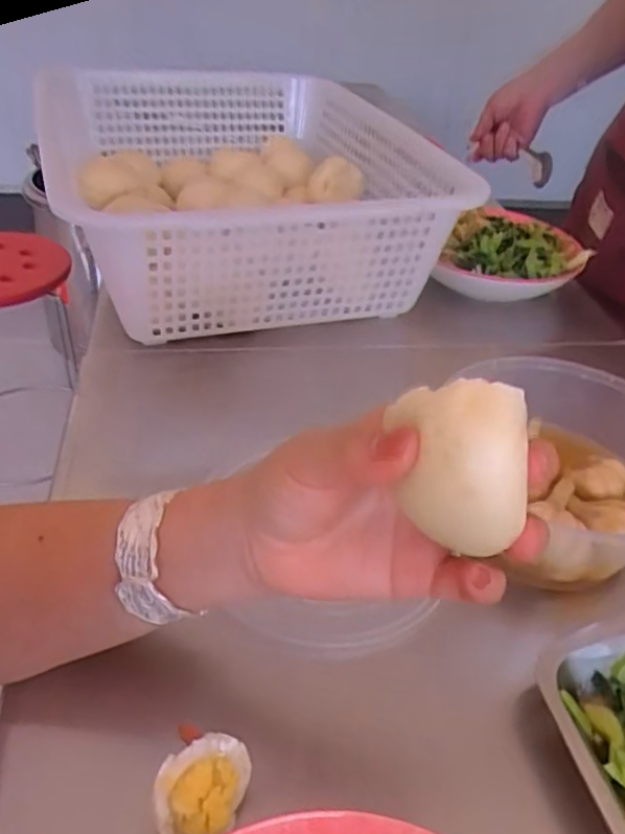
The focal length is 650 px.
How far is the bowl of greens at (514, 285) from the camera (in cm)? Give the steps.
Opposite edges: (435, 265), (585, 265)
Actual span ~ 16.5 cm
Apparent span = 585 - 435 = 150 px
Depth = focal length * actual span / apparent span = 650 * 16.5 / 150 = 71.5 cm
